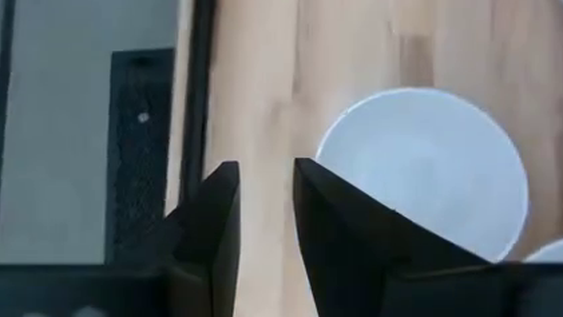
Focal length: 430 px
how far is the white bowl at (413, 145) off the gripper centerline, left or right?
15.6 cm right
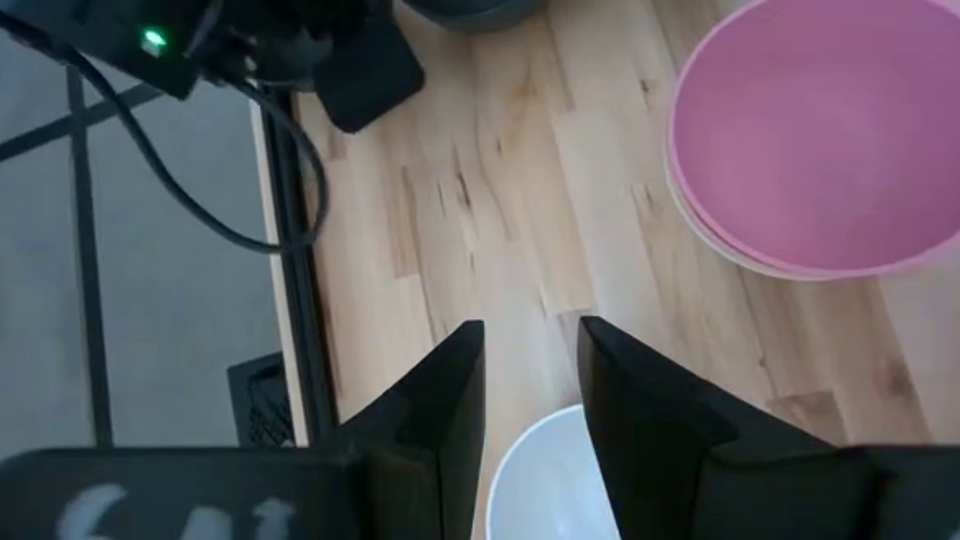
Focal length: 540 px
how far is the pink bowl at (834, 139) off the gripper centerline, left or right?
19.3 cm right
